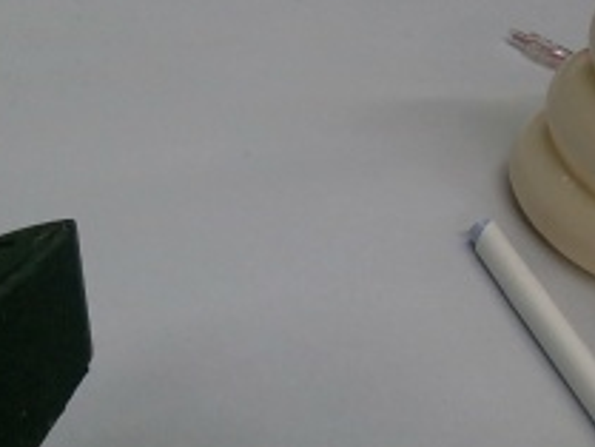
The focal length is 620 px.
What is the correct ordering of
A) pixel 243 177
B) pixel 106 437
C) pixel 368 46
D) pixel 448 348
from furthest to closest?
pixel 368 46, pixel 243 177, pixel 448 348, pixel 106 437

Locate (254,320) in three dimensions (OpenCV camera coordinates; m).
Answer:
(-0.013, 0.030, 0.193)

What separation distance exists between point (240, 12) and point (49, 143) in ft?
0.448

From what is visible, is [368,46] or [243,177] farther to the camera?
[368,46]

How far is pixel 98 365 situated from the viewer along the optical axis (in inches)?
6.69

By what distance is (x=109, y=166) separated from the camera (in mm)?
222

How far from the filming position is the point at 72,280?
8.5 cm

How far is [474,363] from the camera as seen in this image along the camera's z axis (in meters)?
0.204

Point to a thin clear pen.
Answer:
(539,44)

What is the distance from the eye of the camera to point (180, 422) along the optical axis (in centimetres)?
16.5

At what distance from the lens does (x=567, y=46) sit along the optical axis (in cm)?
40.1

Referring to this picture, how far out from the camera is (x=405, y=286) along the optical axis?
0.220 metres

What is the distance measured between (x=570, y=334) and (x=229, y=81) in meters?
0.174

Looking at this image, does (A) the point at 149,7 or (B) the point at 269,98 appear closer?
(B) the point at 269,98

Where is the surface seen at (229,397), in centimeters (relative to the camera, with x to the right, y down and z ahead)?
(-1.9, 4.9, 17.3)

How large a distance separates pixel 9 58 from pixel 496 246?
20.2 centimetres

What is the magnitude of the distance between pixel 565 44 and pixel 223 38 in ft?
0.784

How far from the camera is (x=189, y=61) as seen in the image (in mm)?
277
